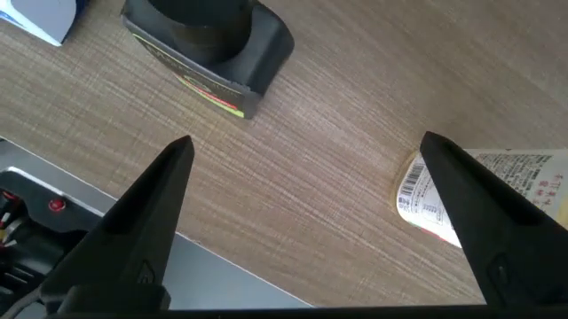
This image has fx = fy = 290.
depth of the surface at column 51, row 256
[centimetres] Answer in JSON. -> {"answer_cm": 66.7}
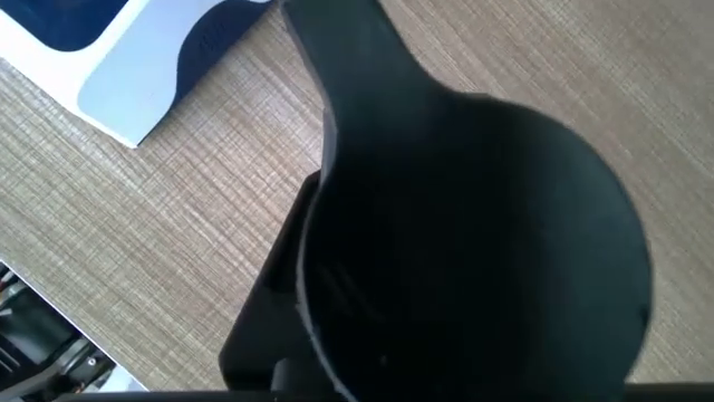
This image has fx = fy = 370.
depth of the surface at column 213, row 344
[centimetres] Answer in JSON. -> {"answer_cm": 16.1}
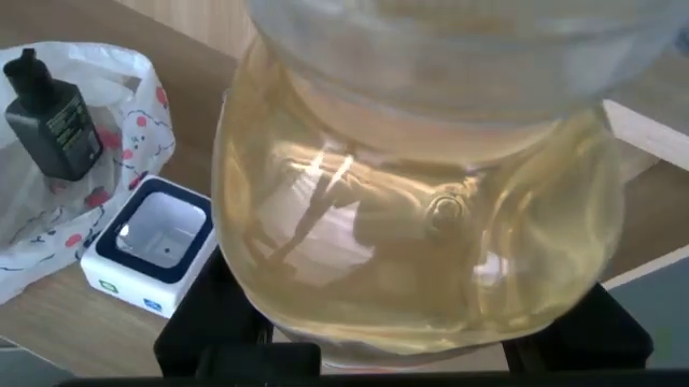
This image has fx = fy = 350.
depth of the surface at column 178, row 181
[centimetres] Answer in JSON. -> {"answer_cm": 42.4}
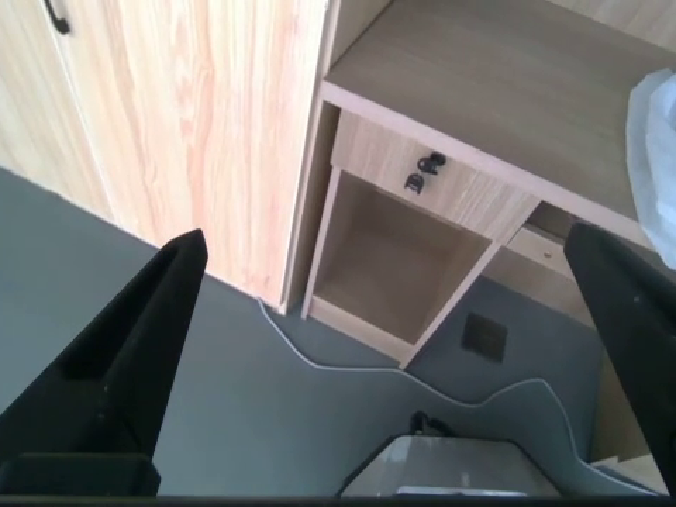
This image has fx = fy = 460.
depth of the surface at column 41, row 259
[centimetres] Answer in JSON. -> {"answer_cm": 121.6}
